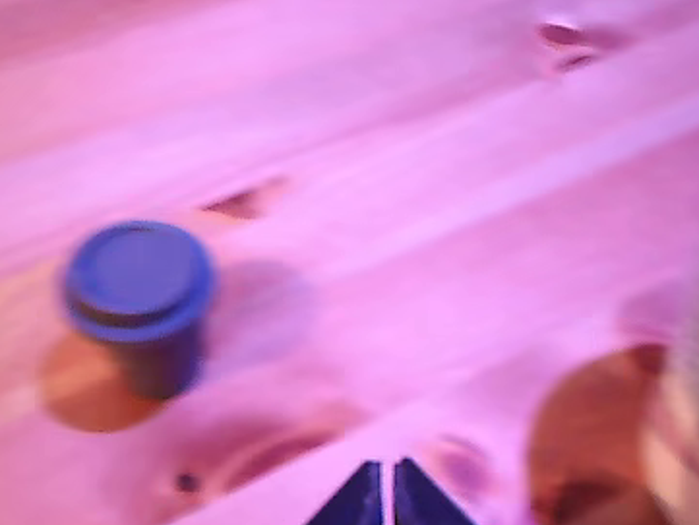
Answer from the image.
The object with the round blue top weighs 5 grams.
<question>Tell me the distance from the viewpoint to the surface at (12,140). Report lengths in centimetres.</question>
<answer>Approx. 29.0 centimetres</answer>
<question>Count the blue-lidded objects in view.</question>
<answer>There is one blue-lidded object.</answer>
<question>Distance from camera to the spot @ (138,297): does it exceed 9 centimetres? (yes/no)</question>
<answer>Yes</answer>
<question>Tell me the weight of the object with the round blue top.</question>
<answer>It weighs 5 grams.</answer>
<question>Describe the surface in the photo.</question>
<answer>It is a wooden surface with knots and grain, lit in pink and purple.</answer>
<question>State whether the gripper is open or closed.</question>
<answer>Nearly closed, with a narrow gap.</answer>
